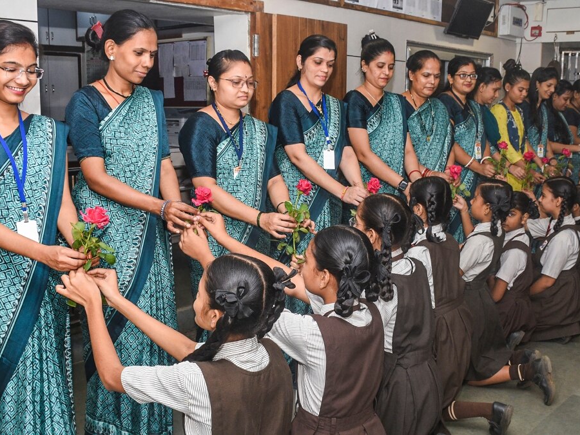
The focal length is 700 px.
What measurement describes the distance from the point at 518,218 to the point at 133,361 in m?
2.29

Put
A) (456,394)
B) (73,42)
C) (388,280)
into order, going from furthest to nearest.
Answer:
1. (73,42)
2. (456,394)
3. (388,280)

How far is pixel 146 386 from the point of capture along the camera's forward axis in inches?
70.0

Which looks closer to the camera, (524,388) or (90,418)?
(90,418)

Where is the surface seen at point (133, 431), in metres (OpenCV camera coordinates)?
(-0.59, 0.81, 2.67)

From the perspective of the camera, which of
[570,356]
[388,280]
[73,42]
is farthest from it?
[73,42]

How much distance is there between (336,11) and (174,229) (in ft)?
8.96

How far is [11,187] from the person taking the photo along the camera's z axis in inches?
90.9

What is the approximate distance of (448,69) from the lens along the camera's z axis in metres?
4.47

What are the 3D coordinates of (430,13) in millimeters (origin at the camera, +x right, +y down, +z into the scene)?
(1140, -1656, 5629)

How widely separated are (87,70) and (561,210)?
443 centimetres

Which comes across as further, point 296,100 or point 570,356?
point 570,356

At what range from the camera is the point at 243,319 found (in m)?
1.77

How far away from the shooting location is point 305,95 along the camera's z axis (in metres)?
3.37

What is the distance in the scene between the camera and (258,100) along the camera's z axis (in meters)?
4.16

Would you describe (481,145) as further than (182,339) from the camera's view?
Yes

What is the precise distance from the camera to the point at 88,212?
204cm

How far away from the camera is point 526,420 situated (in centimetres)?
315

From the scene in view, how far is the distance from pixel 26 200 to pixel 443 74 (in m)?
4.64

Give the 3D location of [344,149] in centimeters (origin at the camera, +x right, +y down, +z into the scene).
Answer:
(28, -35, 359)

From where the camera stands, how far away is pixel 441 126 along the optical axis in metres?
4.24

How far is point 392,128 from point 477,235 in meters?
0.80

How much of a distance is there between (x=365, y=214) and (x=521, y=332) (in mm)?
1680
